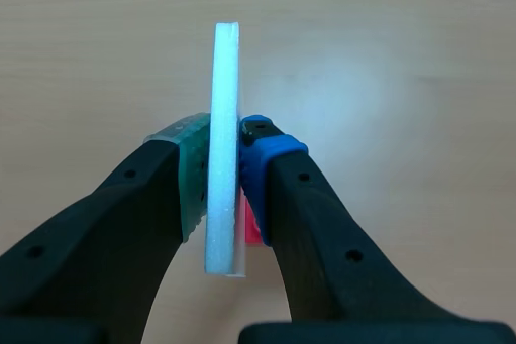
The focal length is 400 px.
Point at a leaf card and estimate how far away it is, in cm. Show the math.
Location: (226, 73)
Endpoints: (224, 274), (232, 22)
Apparent size = sqrt((232 - 224)**2 + (274 - 22)**2) = 252 px
Physical size ~ 7.1 cm
Distance = focal length * physical size / apparent size = 400 * 7.1 / 252 = 11.3 cm
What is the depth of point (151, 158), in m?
0.094
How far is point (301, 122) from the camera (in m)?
0.242
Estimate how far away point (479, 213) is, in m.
0.223
